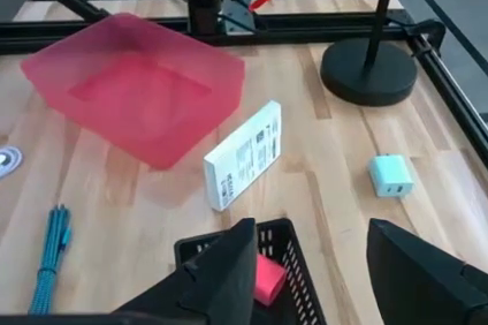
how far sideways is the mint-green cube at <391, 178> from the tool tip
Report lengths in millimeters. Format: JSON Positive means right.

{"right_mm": 119}

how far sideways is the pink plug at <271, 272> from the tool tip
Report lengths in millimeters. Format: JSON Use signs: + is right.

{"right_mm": -23}

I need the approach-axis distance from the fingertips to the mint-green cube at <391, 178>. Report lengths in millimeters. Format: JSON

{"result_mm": 326}

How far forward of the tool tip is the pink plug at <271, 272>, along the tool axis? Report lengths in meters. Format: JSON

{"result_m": 0.207}

